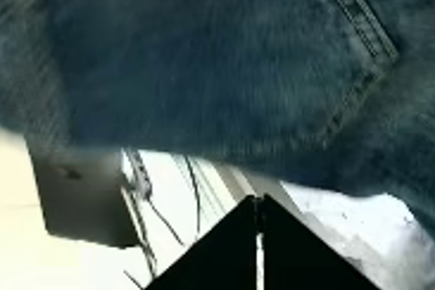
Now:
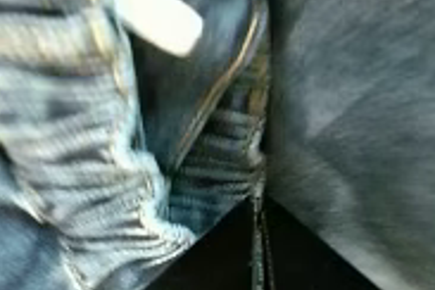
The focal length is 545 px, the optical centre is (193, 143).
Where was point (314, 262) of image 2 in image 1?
on the gripper
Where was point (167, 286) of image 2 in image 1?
on the gripper
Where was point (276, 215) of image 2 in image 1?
on the gripper
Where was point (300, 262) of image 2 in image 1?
on the gripper
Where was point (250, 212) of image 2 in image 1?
on the gripper
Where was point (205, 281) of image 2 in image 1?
on the gripper
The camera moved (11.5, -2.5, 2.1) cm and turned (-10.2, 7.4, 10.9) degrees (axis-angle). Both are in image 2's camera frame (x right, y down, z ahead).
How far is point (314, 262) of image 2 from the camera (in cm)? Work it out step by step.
Same point in image 1: it moves with the camera, so can't triangulate
Estimated depth ≈ 11.7 cm
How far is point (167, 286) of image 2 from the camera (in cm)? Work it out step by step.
Same point in image 1: it moves with the camera, so can't triangulate
Estimated depth ≈ 10.6 cm
